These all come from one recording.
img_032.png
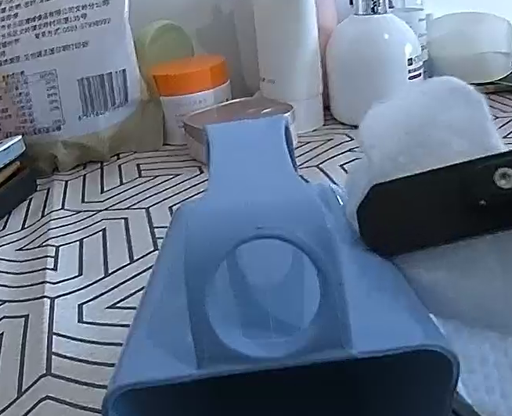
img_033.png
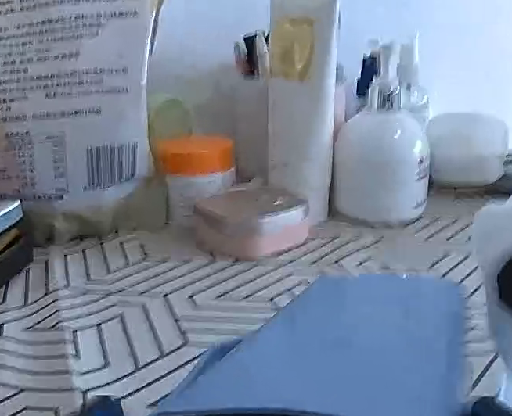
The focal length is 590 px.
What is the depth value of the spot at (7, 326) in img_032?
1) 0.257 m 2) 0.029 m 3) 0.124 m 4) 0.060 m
1) 0.257 m

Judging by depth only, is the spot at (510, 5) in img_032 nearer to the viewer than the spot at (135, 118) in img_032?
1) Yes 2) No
2) No

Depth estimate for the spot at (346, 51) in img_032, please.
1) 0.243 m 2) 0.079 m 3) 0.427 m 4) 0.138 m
3) 0.427 m

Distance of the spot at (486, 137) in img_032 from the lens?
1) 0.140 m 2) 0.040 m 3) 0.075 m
1) 0.140 m

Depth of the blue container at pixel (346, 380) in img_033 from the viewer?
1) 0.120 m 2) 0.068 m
1) 0.120 m

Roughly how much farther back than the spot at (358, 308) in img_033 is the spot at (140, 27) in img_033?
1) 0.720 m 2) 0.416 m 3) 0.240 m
3) 0.240 m

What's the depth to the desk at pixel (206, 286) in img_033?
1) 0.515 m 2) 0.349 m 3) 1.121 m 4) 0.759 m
2) 0.349 m

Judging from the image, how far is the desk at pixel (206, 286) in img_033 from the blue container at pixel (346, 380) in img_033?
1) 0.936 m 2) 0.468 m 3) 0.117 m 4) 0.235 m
4) 0.235 m

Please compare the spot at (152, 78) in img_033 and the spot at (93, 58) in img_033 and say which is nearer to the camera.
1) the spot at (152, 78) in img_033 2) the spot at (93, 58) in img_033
2) the spot at (93, 58) in img_033

